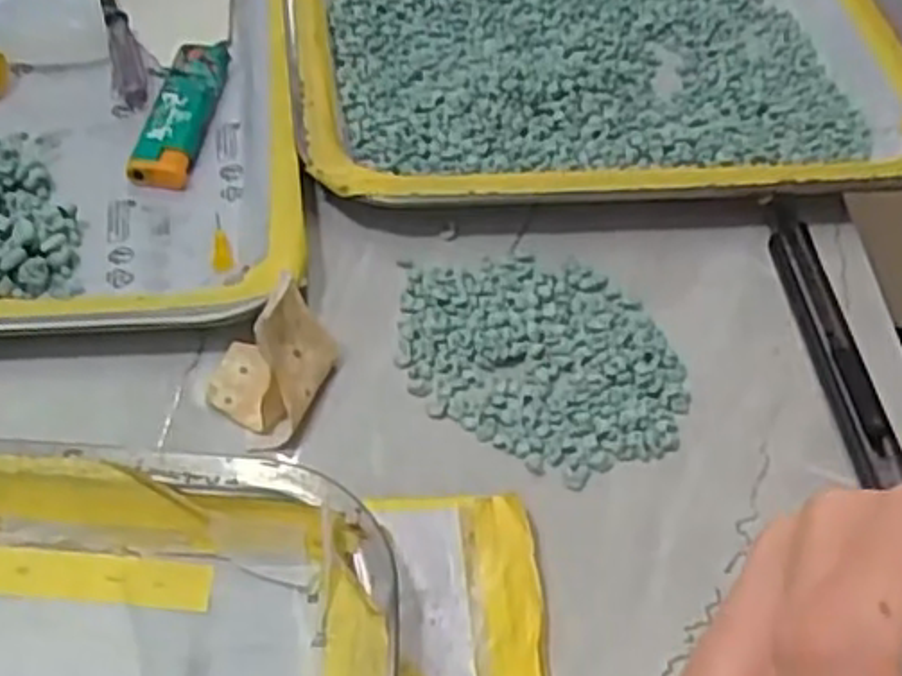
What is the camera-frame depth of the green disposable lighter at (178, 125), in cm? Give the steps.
Edges: (210, 45), (152, 187)
Real span parallel to the image plane ~ 6.3 cm
Span in the image = sqrt((210 - 152)**2 + (187 - 45)**2) = 153 px
Focal length ~ 1050 px
Depth = focal length * real span / span in the image = 1050 * 6.3 / 153 = 43.2 cm
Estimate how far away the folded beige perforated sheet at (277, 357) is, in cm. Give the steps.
Edges: (300, 291), (211, 408)
Real span parallel to the image plane ~ 4.9 cm
Span in the image = sqrt((300 - 211)**2 + (408 - 291)**2) = 147 px
Depth = focal length * real span / span in the image = 1050 * 4.9 / 147 = 35.0 cm
